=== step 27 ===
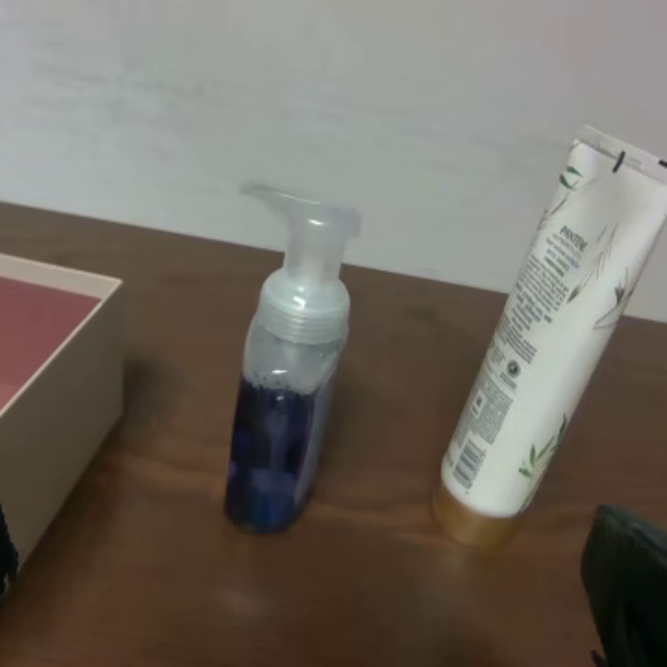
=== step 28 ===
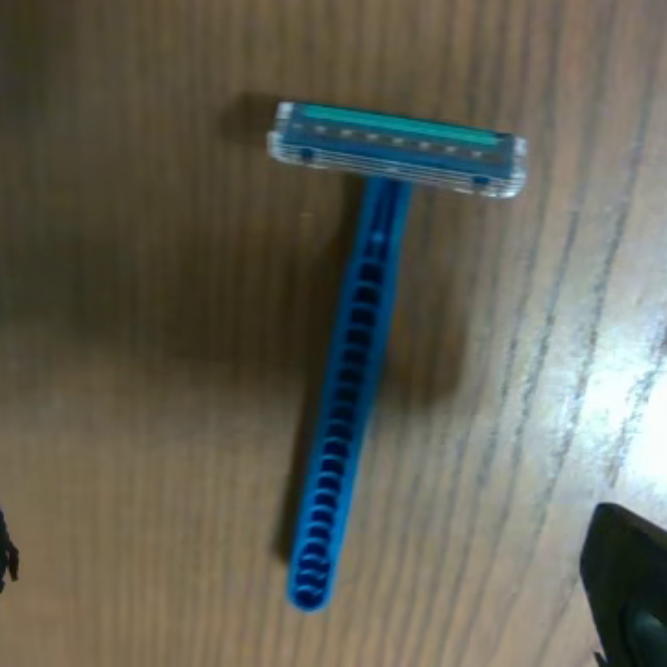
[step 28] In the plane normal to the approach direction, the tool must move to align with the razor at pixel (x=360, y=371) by 15 millimetres right and 10 millimetres up.
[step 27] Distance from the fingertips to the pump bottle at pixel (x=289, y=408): 177 millimetres.
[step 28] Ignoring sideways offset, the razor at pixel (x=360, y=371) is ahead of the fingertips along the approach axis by 41 millimetres.
